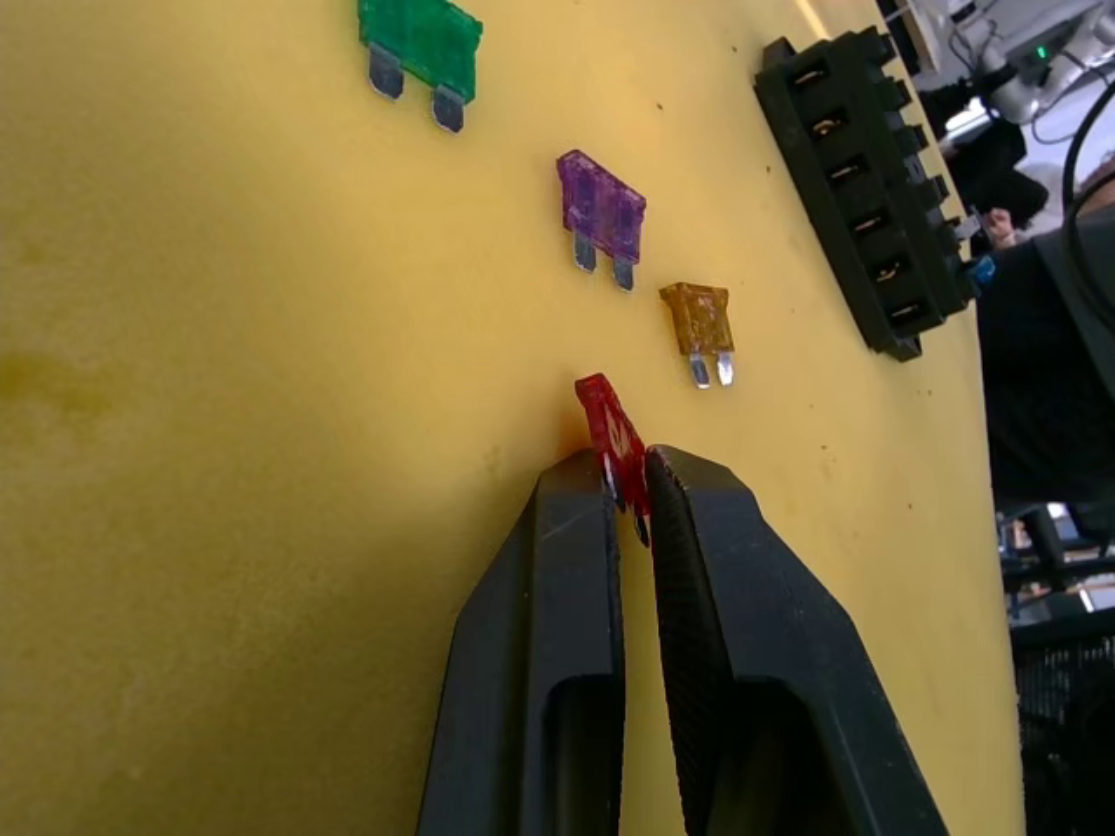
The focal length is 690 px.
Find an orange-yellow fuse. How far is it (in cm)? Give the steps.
Location: (699, 305)
Opposite edges: (693, 284), (704, 387)
Size in the image = sqrt((704 - 693)**2 + (387 - 284)**2) = 104 px
Real size ~ 2.0 cm
Depth = focal length * real size / size in the image = 690 * 2.0 / 104 = 13.3 cm
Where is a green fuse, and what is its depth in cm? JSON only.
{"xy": [427, 39], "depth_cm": 9.8}
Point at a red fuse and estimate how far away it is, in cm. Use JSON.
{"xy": [621, 451], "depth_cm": 9.9}
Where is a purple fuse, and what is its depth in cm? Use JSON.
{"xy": [601, 209], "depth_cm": 11.9}
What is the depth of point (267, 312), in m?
0.070
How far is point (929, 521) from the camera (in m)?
0.214
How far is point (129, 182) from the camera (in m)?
0.064
